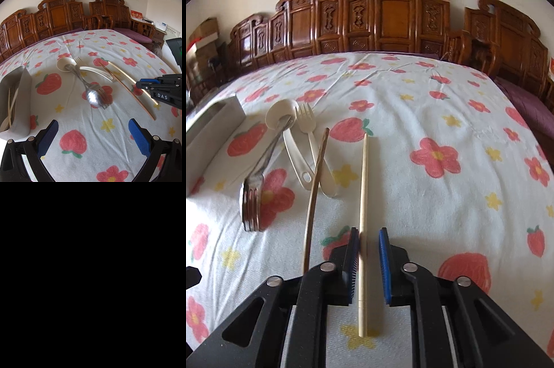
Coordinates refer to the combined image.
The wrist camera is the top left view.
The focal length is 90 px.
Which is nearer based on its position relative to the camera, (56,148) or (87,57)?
(56,148)

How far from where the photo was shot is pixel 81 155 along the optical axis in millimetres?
118

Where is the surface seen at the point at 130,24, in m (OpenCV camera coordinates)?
(0.651, -1.139, 1.062)

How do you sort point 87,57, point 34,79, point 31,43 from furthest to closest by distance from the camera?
point 31,43
point 87,57
point 34,79

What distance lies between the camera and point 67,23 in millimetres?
894

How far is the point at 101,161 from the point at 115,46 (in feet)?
1.350

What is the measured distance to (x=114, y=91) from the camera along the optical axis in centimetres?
19.6

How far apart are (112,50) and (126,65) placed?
108mm

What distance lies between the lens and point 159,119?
145 millimetres

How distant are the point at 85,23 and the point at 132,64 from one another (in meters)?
1.075

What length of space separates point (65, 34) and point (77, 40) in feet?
2.271

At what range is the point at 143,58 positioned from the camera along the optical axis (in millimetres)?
292

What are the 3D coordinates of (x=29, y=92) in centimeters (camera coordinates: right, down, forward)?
(-17.0, 0.2, 19.7)

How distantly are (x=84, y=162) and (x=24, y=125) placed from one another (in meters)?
0.134

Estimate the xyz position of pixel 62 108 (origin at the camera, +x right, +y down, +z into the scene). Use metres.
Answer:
(-0.059, 0.036, 0.176)

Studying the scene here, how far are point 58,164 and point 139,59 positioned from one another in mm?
397

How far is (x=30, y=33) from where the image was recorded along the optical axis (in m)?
0.779

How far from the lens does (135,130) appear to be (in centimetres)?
8.3

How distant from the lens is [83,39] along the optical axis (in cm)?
42.1

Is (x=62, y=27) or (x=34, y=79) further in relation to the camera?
(x=62, y=27)

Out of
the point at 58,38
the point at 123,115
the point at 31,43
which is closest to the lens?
the point at 123,115

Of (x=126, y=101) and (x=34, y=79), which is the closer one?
(x=126, y=101)

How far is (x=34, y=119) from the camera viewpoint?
0.159 metres
